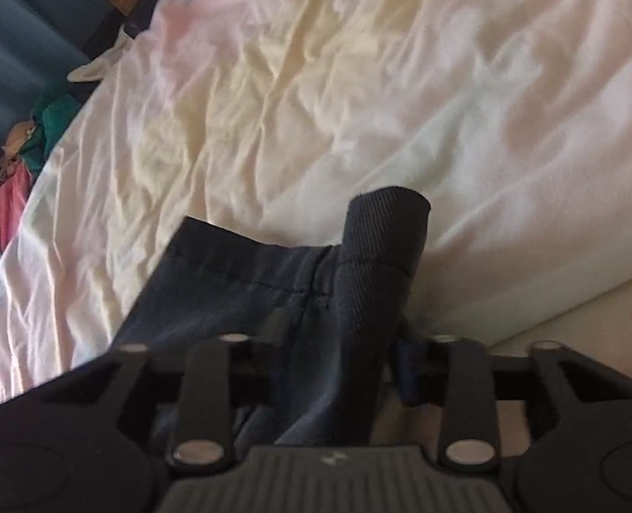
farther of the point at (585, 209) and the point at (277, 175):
the point at (277, 175)
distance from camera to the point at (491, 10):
8.4 in
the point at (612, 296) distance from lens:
5.2 in
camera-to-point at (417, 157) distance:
8.6 in
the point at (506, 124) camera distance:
7.4 in
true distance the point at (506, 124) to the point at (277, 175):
6.2 in
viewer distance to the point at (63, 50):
54.0 in
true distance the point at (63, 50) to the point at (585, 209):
68.2 in
